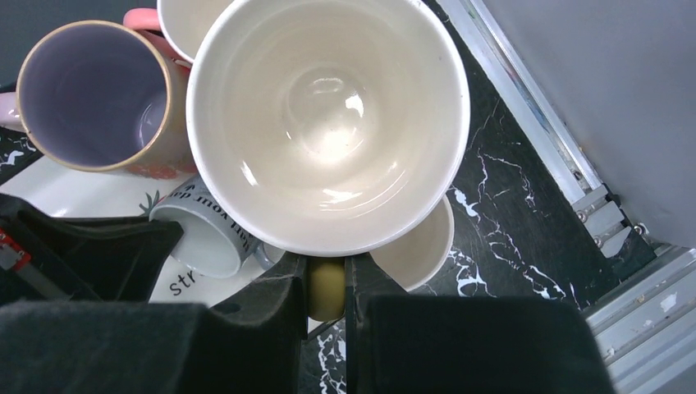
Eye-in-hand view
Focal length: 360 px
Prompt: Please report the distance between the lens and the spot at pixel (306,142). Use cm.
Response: 13.1 cm

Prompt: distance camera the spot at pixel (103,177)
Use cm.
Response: 31.2 cm

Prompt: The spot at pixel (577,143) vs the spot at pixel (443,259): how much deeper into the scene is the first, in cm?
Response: 14.3 cm

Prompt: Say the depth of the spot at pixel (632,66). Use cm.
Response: 26.7 cm

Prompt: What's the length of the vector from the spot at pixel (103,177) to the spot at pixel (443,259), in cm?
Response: 29.6 cm

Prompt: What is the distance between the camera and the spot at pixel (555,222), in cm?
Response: 32.4 cm

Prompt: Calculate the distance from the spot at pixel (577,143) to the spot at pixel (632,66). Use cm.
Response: 10.1 cm

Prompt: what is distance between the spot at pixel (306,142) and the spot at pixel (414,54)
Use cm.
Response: 4.8 cm

